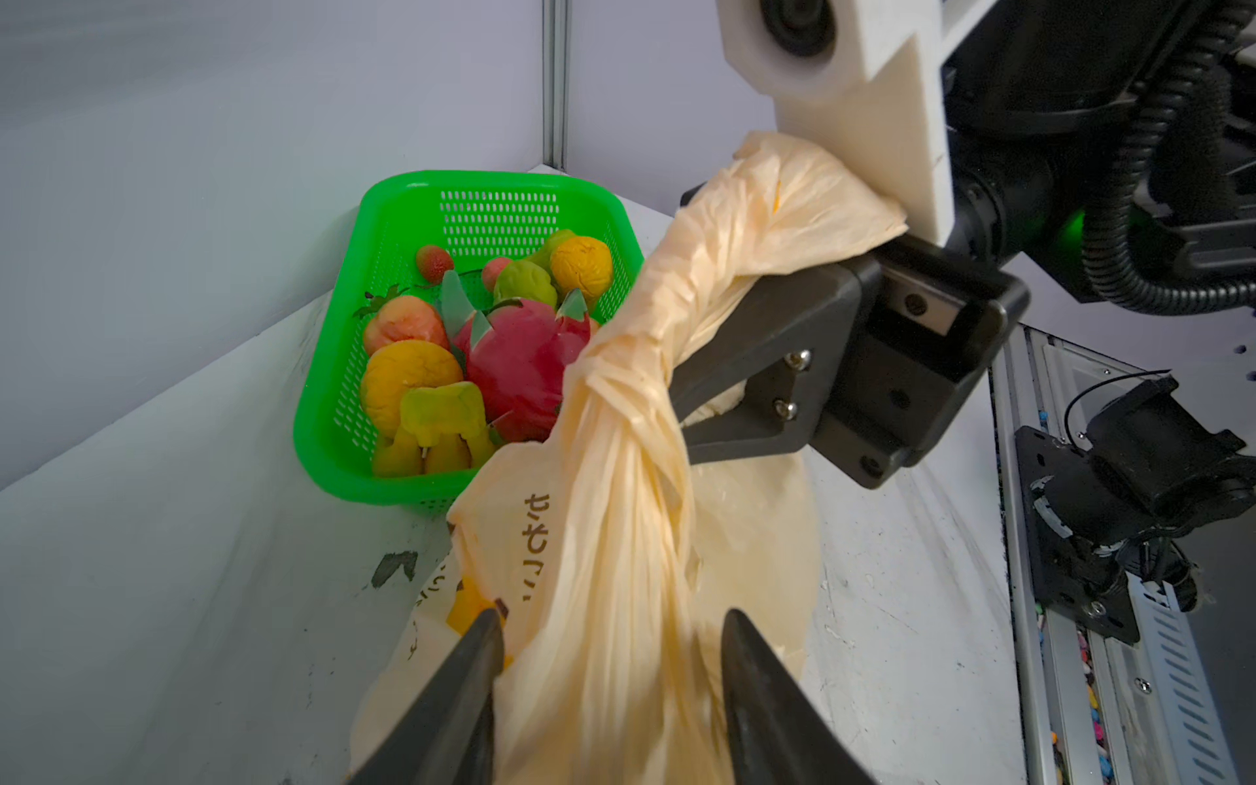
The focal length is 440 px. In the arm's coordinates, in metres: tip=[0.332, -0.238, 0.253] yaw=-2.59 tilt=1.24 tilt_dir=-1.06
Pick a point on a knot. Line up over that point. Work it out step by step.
Knot: at (612, 367)
Going straight down, the gripper lands at: (613, 643)
Gap right in the image ≈ -0.004 m
Gap up in the image ≈ 0.040 m
Image right, in the arm's axes = (cos(yaw), sin(yaw)) = (cos(-2.59), sin(-2.59)) = (-0.852, -0.524)
Image up, in the arm's axes = (-sin(yaw), cos(yaw)) = (0.524, -0.852)
Move = gap right × image right + gap up × image up = -0.004 × (-0.852, -0.524) + 0.040 × (0.524, -0.852) = (0.024, -0.032) m
New position = tip + move = (0.332, -0.238) + (0.024, -0.032) = (0.356, -0.270) m
Distance to move = √(0.024² + (-0.032)²) = 0.040 m
Lined up to begin with (within 0.02 m)? 0.040 ≥ 0.02, so no
